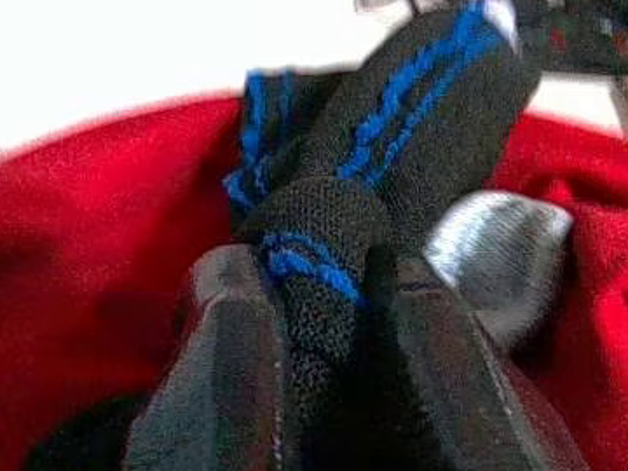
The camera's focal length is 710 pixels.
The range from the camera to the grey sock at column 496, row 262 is 111 mm.
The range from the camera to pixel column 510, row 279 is 109 mm.
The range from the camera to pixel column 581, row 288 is 102 mm.
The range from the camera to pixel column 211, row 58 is 410 mm.
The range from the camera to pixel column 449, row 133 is 119 mm.
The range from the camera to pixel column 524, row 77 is 131 mm.
